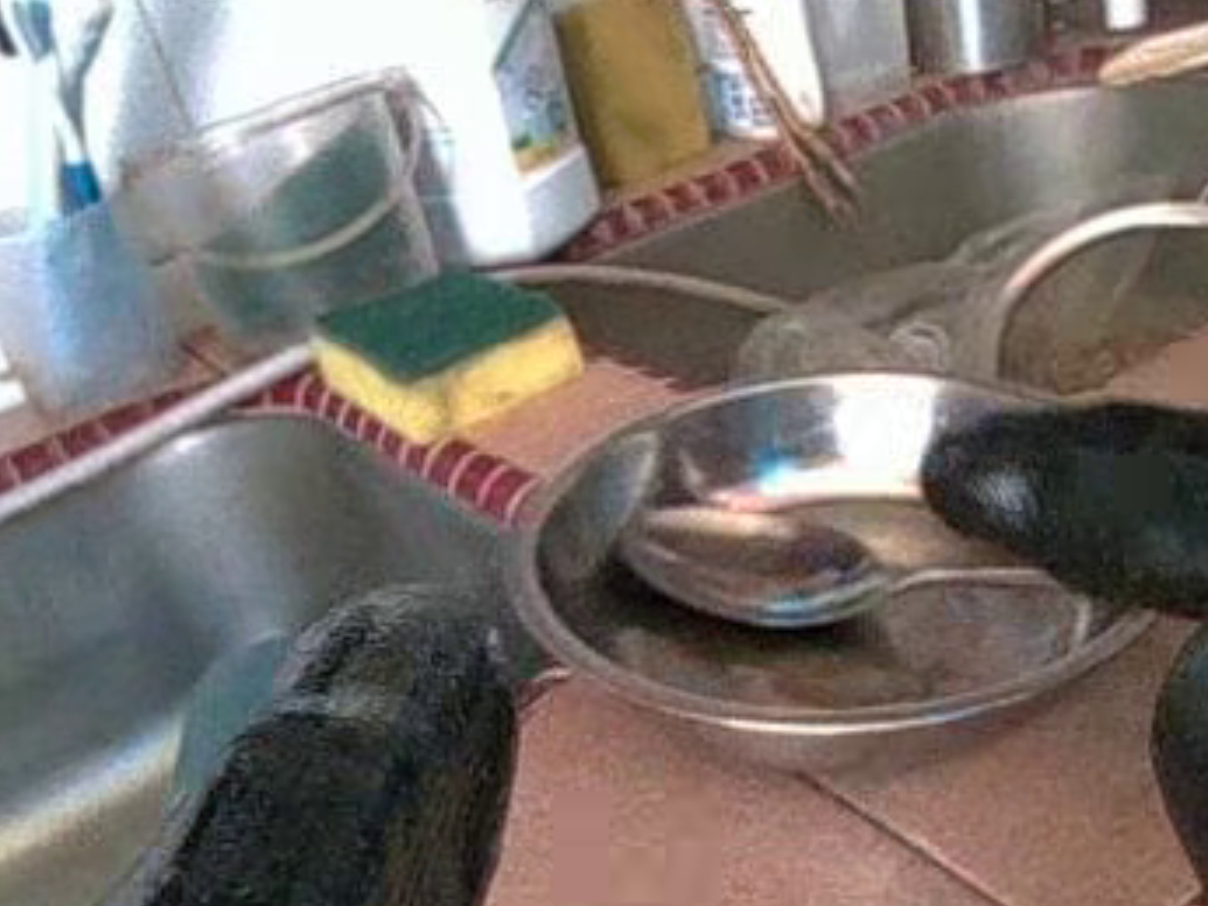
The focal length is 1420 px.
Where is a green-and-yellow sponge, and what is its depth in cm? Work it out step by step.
Location: (453, 348)
Opposite edges: (337, 391), (563, 316)
Apparent size = √((563 - 337)² + (391 - 316)²) = 238 px
Actual size ≈ 9.0 cm
Distance from the camera = focal length × actual size / apparent size = 1420 × 9.0 / 238 = 53.7 cm
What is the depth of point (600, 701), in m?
0.327
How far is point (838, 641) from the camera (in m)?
0.312
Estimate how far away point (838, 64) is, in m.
0.761
